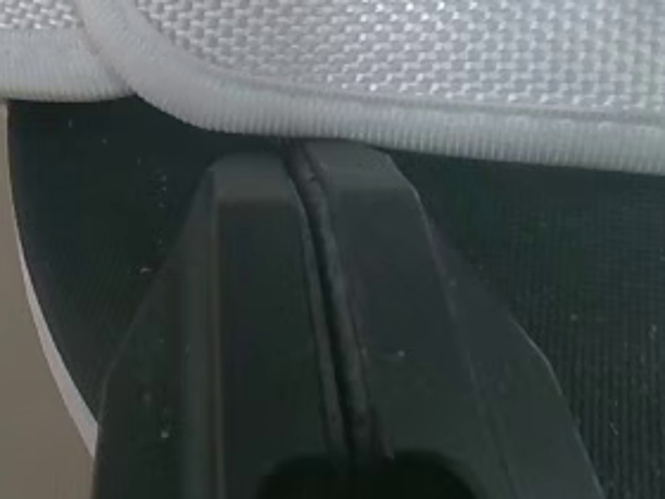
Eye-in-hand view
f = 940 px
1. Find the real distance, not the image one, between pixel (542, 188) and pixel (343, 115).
2 cm.
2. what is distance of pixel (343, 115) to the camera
10 cm.
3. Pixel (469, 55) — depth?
9 cm.
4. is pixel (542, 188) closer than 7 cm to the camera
No.
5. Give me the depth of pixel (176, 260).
7 cm.
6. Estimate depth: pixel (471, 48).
9 cm.
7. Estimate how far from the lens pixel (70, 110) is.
11 cm.
